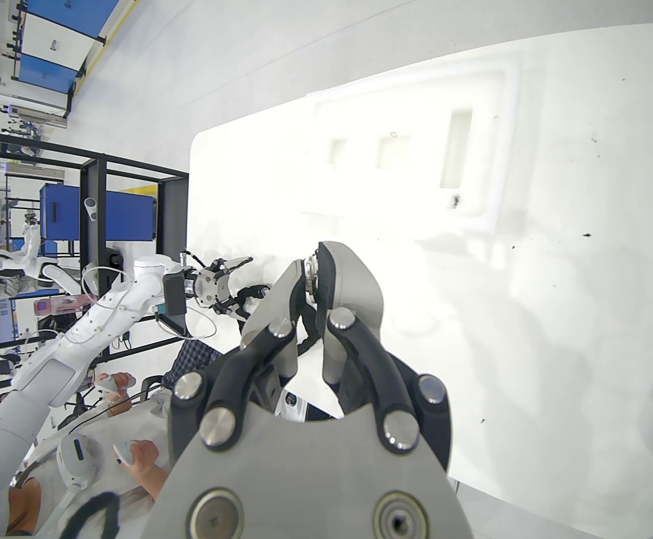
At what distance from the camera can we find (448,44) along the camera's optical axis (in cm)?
85.2

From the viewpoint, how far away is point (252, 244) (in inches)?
22.23

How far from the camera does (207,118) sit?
167.7 centimetres

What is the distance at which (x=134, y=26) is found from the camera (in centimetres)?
253.2

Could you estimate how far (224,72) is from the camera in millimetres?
1564

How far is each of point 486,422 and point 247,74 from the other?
1.886 metres

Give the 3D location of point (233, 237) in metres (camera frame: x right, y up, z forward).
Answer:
(-0.215, 0.055, 0.603)

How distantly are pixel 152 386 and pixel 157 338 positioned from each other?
1235 millimetres

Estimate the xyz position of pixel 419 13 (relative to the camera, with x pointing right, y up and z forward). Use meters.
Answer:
(0.400, 0.989, 0.902)

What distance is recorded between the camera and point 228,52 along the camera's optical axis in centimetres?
154.1

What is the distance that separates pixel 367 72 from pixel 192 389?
1311 millimetres

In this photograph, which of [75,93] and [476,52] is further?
[75,93]

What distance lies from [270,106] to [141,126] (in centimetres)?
186.3

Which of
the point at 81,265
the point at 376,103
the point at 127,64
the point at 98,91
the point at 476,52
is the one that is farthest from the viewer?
the point at 98,91

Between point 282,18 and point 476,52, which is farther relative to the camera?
point 282,18

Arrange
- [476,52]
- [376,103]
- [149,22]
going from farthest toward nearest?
[149,22]
[376,103]
[476,52]

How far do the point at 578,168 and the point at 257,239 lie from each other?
533 millimetres

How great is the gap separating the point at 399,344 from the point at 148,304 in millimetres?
502

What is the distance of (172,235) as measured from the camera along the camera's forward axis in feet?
4.042

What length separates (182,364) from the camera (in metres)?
0.888

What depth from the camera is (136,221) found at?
6.724 ft

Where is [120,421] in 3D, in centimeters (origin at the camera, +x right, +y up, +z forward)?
(-62.0, -50.1, 70.8)

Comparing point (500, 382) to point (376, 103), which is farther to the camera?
point (376, 103)
